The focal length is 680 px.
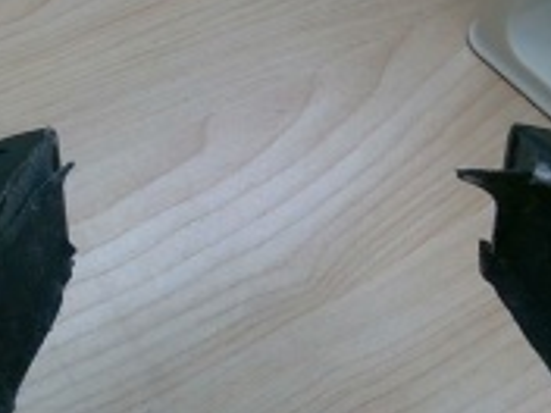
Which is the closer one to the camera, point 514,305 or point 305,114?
point 514,305

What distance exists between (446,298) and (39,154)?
0.536 feet

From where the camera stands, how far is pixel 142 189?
233mm

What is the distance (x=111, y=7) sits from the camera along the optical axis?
0.281 m

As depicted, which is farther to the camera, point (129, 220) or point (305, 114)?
point (305, 114)

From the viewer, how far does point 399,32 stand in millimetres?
298

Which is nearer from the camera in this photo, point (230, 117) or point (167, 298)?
point (167, 298)

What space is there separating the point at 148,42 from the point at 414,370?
0.162m

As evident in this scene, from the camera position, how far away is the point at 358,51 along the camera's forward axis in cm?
28.7

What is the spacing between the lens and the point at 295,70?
27.6 cm

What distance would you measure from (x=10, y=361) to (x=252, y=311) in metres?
0.134

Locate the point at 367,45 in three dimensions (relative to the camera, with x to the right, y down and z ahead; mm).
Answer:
(39, -69, 290)

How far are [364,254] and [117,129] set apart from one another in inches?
3.90

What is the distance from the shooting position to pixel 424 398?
0.207 metres

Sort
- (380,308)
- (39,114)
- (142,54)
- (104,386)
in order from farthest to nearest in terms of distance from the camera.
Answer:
(142,54)
(39,114)
(380,308)
(104,386)

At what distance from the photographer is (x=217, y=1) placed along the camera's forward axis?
292 millimetres

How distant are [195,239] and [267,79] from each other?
80mm

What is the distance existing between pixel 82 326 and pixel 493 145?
16.8 centimetres

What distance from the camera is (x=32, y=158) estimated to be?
0.093m

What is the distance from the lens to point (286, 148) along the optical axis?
25.2 centimetres

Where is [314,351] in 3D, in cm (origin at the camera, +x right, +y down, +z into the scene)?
(1.2, 4.4, 21.0)

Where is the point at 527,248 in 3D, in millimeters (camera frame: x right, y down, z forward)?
(36, 6, 101)

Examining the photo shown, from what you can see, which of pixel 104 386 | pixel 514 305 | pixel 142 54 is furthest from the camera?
pixel 142 54
